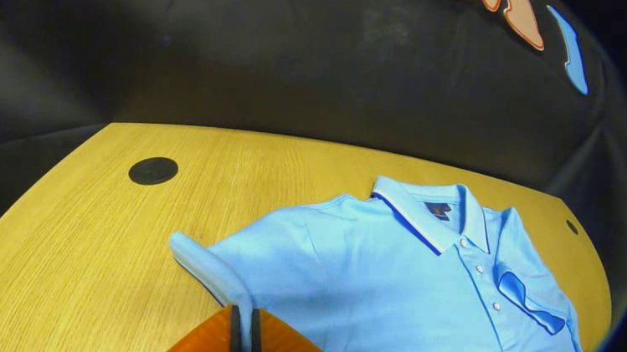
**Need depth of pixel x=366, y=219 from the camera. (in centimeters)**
23.4 cm from the camera.

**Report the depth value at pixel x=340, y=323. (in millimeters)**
That's 144 mm.

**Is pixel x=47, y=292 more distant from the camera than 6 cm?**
yes

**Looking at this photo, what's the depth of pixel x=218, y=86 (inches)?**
Depth: 11.8 in.

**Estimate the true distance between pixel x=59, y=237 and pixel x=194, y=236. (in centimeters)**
11.4 cm or so.

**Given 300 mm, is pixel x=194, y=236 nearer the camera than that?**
yes

